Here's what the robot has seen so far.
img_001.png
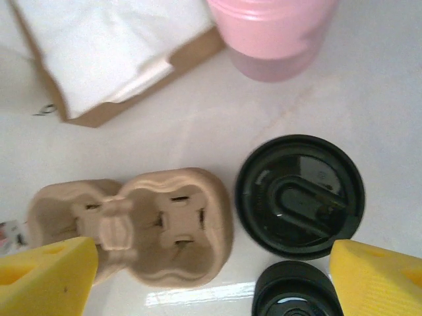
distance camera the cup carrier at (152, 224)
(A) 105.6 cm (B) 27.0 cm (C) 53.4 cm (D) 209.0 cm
B
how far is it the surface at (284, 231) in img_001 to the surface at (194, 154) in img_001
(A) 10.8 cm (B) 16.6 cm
B
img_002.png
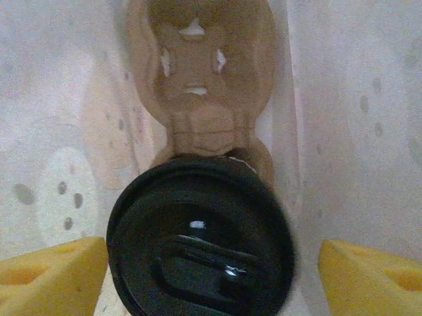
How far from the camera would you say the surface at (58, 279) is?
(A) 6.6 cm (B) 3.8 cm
A
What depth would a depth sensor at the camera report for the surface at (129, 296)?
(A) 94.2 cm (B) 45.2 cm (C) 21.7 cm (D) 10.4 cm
D
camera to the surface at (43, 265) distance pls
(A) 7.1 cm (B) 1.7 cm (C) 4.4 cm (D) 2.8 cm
A
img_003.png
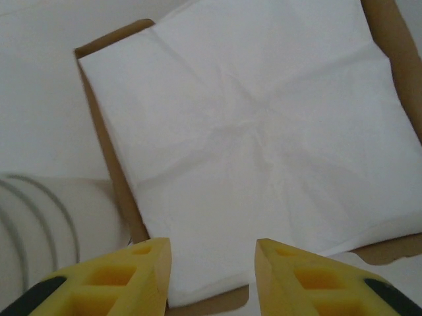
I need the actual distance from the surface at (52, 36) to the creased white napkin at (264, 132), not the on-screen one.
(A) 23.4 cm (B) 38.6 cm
A
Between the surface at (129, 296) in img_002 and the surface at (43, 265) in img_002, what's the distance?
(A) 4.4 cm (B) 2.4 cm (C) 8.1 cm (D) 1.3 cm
A
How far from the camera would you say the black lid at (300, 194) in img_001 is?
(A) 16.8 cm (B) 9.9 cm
A
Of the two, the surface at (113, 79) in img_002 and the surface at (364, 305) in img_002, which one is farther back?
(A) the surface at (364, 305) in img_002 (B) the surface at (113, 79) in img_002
B
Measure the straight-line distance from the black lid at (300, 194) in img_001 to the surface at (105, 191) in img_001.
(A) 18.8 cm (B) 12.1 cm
A
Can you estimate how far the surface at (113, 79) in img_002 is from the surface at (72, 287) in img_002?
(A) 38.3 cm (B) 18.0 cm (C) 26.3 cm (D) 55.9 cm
B
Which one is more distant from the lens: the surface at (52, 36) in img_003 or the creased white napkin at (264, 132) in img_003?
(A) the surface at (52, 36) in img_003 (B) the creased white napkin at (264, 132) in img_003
A
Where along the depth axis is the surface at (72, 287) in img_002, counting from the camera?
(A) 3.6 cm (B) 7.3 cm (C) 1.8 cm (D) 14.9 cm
B
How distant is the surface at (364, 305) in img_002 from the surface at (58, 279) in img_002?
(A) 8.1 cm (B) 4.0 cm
A
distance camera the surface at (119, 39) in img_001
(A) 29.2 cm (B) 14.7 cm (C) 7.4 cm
A
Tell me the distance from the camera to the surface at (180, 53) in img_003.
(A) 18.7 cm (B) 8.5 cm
A
